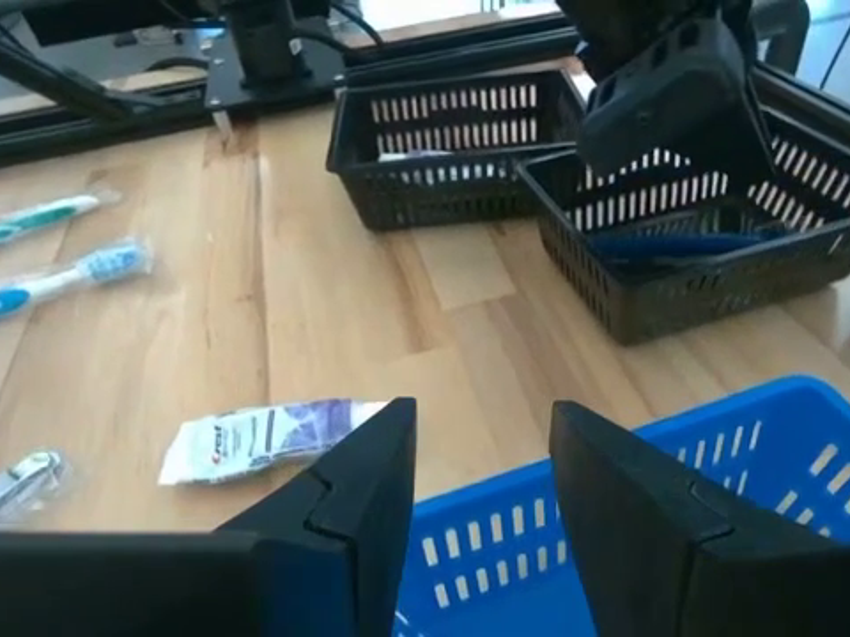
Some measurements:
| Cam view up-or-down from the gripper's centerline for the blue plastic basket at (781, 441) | Down. |
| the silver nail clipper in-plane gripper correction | Left 186 mm and down 92 mm. |
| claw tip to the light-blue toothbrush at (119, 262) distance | 323 mm. |
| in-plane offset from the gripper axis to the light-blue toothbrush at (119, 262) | Left 208 mm and down 34 mm. |
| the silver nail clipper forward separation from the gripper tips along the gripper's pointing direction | 106 mm. |
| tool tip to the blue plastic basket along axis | 65 mm. |
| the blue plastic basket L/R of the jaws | Right. |
